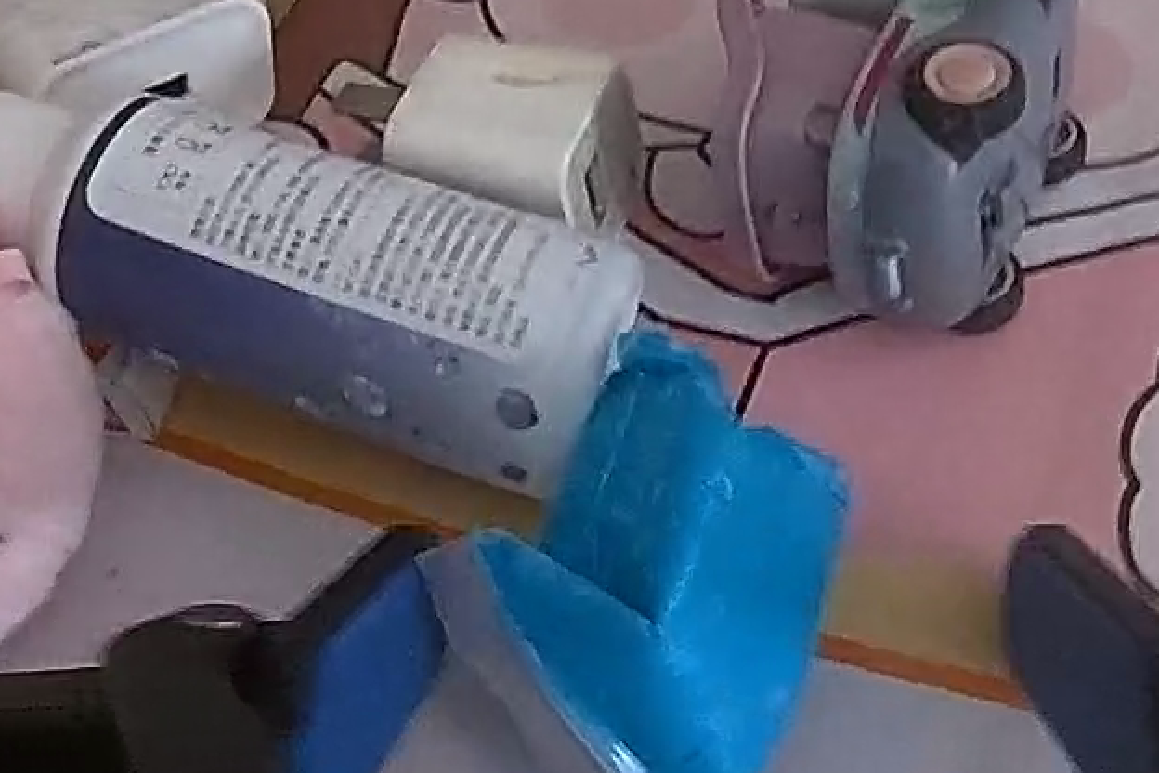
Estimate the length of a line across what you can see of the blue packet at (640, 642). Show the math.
Physical span ≈ 4.5 cm
Opposite edges: (535, 761), (813, 449)
Span in pixels = √((813 − 535)² + (761 − 449)²) = 418 px
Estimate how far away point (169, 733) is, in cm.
7.6
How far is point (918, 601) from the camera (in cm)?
16.1
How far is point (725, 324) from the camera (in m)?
0.191
